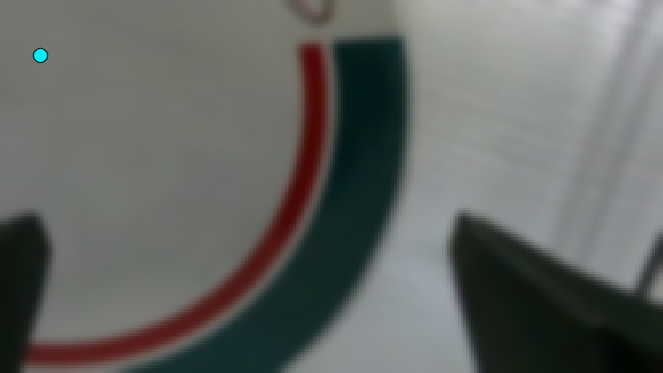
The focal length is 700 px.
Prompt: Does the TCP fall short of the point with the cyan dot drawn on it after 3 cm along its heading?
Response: Yes

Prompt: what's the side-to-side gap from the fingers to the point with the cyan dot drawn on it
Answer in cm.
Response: Left: 5.5 cm

